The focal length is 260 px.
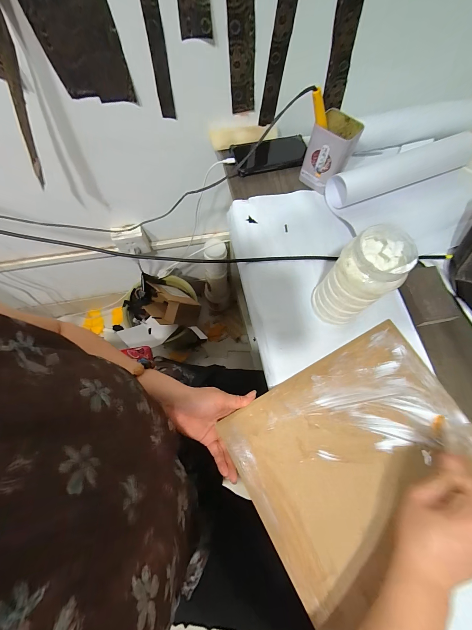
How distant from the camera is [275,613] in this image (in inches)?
15.03

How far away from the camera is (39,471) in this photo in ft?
0.559

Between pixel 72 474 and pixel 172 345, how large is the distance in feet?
3.106

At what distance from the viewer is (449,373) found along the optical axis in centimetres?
41.6

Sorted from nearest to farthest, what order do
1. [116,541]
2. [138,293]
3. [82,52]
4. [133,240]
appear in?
1. [116,541]
2. [82,52]
3. [133,240]
4. [138,293]

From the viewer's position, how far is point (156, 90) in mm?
481

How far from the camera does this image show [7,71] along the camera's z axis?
0.401 metres

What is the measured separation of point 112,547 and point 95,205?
69.7cm

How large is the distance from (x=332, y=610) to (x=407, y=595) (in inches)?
4.50

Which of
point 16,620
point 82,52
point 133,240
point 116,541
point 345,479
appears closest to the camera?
point 16,620

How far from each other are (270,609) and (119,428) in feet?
1.331

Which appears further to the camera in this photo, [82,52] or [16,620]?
[82,52]

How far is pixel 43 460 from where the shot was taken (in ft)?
0.579

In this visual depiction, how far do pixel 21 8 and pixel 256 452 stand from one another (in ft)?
2.244

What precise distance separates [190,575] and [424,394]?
0.449 m

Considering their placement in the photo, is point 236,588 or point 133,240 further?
point 133,240

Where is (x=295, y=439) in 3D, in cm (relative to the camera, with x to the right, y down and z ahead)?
(8.5, 17.7, 35.9)

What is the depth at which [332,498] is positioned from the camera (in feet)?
1.098

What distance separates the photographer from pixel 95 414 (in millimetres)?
230

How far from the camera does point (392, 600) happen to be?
0.770 feet

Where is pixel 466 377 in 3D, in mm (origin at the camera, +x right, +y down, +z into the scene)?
(384, 104, 413)

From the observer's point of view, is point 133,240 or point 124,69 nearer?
point 124,69

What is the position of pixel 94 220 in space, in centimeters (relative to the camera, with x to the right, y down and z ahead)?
(-37.0, -24.6, 68.4)
